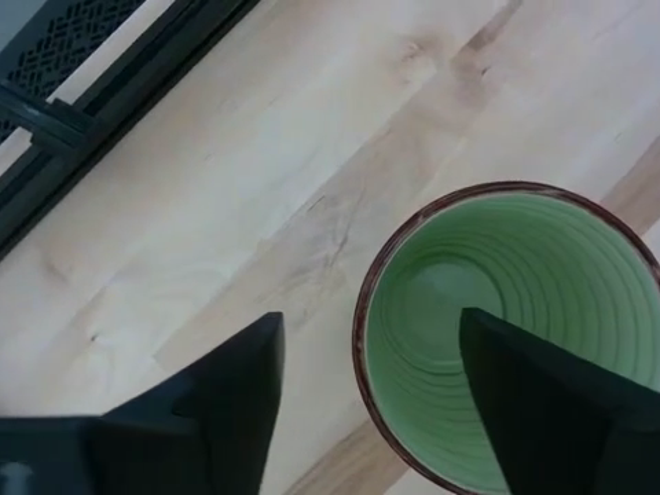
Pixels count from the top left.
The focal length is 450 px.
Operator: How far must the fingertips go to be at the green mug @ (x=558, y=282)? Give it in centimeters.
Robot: It measures 8.7 cm.
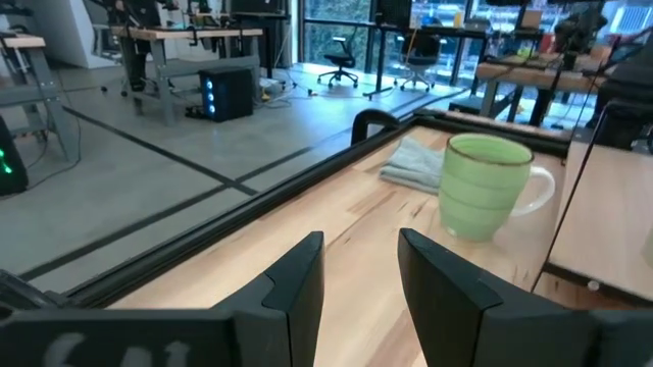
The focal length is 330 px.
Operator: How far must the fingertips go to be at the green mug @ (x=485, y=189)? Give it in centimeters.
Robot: It measures 26.2 cm.
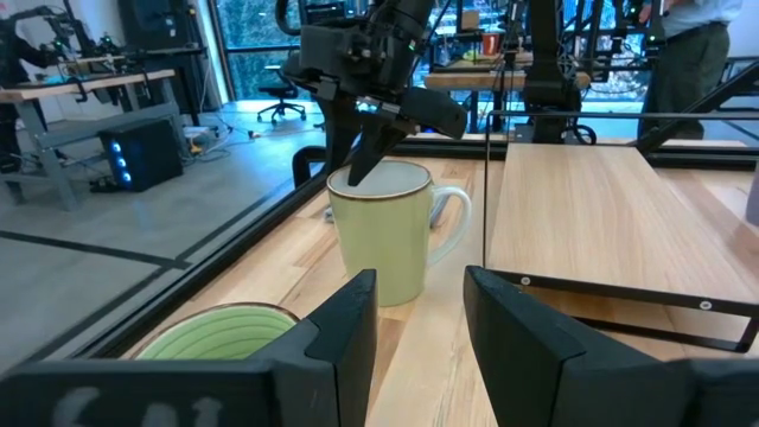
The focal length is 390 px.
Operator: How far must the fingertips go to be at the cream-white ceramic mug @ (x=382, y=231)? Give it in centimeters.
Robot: It measures 21.5 cm.
